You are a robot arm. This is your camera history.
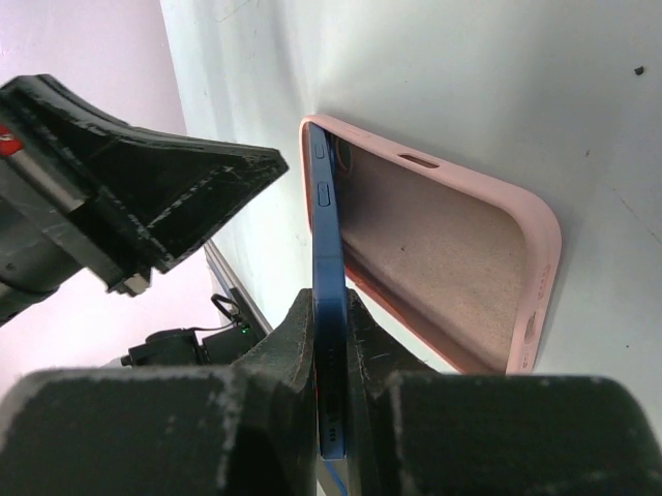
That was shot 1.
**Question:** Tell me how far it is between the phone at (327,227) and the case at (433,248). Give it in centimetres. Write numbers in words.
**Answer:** Five centimetres.

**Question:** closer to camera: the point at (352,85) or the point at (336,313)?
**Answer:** The point at (336,313).

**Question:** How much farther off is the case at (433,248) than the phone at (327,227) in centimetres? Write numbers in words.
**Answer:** Three centimetres.

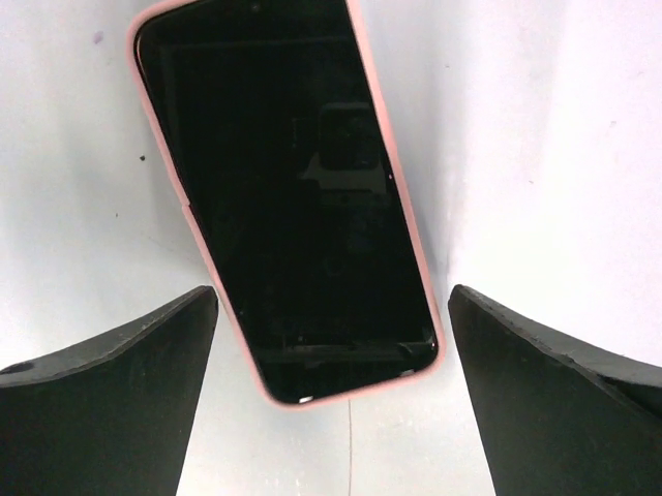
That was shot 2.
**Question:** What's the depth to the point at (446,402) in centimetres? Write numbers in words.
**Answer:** Seventeen centimetres.

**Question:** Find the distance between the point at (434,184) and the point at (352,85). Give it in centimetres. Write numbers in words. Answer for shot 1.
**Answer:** Seven centimetres.

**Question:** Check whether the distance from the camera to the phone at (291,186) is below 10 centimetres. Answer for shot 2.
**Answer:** No.

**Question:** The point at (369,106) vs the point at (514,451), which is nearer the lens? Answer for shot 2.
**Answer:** The point at (514,451).

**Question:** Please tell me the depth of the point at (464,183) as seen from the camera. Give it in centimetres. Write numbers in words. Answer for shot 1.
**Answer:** Thirteen centimetres.

